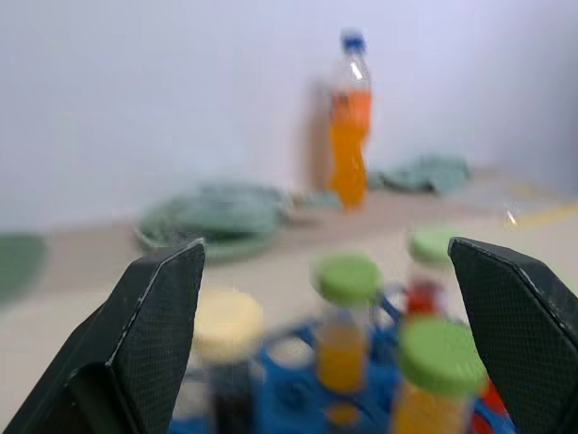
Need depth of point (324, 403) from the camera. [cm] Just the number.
20.8
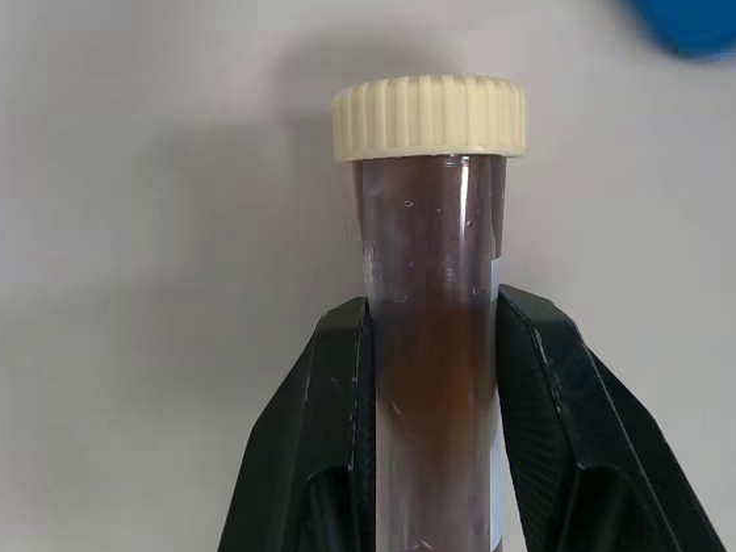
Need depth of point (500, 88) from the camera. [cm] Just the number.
7.7
